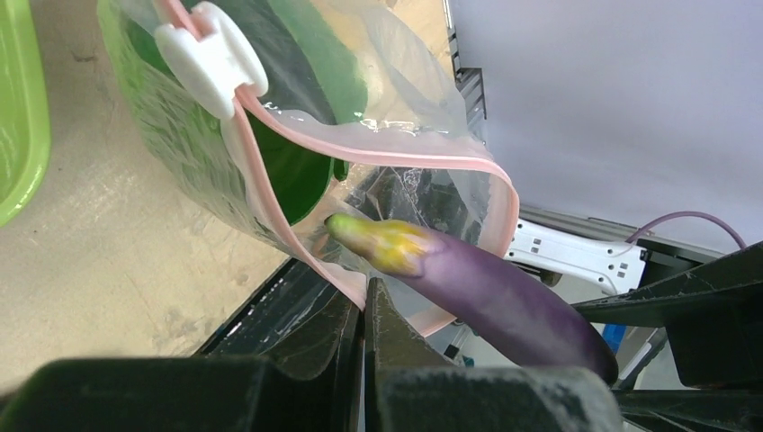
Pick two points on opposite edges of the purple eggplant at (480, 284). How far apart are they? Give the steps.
True size: about 3.6 cm
Opposite edges: (458, 317), (499, 257)
Apparent size = sqrt((499 - 458)^2 + (317 - 257)^2) = 73 px
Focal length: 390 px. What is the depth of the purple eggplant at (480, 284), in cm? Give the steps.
Distance = focal length * true size / apparent size = 390 * 3.6 / 73 = 19.2 cm
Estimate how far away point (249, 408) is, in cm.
3.1
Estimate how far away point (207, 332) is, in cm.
38.9
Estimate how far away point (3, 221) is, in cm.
19.0
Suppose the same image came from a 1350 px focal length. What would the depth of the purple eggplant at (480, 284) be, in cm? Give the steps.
Distance = focal length * true size / apparent size = 1350 * 3.6 / 73 = 66.6 cm
